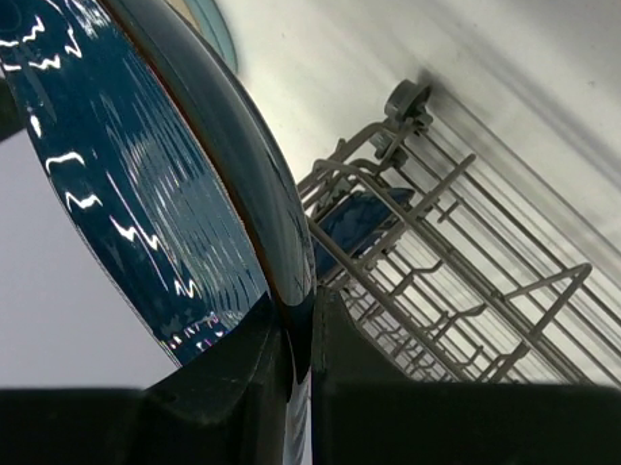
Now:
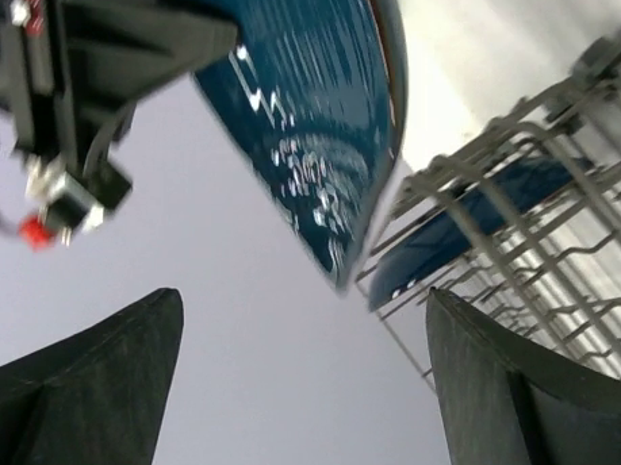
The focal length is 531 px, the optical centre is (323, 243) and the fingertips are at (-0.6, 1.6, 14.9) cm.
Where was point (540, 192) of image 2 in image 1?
[372, 222]
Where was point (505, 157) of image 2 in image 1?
[343, 193]
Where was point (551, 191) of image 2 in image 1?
[380, 221]
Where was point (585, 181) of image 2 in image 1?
[403, 211]
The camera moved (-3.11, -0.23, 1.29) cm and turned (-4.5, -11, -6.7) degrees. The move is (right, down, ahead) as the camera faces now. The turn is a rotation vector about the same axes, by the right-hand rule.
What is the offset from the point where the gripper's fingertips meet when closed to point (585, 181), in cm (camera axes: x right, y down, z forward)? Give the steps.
Same point in image 1: (403, 211)
Lens distortion: small
Without the rotation = (403, 211) rotated by (4.5, 11, 6.7) degrees = (519, 182)
Shift in x = 519 - 585 = -66 px
Pixels from centre = 519 - 323 = 196 px
Depth = (focal length * move right - pixels from centre * move ahead) / shift = (531 * (-3.11) - 196 * 1.29) / (-66) = (-1651.41 - 252.84) / (-66) = -1904.25 / (-66) = 28.9 cm
Right of the camera = (x - centre x) * depth / focal length = (585 - 323) * 28.9 / 531 = 14.3 cm
Down from the camera = (y - centre y) * depth / focal length = (181 - 243) * 28.9 / 531 = -3.4 cm
Offset = (right, down, depth) - fingertips = (14.3, -3.4, 28.9) - (-0.6, 1.6, 14.9) = (14.9, -5.0, 14.0) cm
Would closing now pinch that exact spot? no
